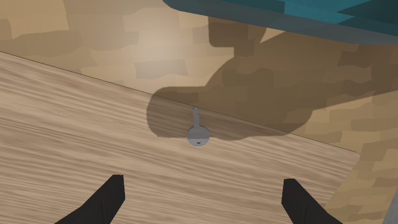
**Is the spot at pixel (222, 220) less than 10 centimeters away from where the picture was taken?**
no

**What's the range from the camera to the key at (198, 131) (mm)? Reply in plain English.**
Seen from the camera, the key at (198, 131) lies at a depth of 205 millimeters.

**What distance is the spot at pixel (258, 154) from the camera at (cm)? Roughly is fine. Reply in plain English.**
Looking through the camera, the spot at pixel (258, 154) is about 22 centimeters away.

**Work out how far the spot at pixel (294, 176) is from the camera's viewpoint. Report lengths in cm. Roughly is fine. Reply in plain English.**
The distance between the lens and the spot at pixel (294, 176) is 24 centimeters.

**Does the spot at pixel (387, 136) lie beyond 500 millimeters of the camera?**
no

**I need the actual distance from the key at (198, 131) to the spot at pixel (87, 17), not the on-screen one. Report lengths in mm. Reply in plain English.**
The actual distance between the key at (198, 131) and the spot at pixel (87, 17) is close to 152 millimeters.

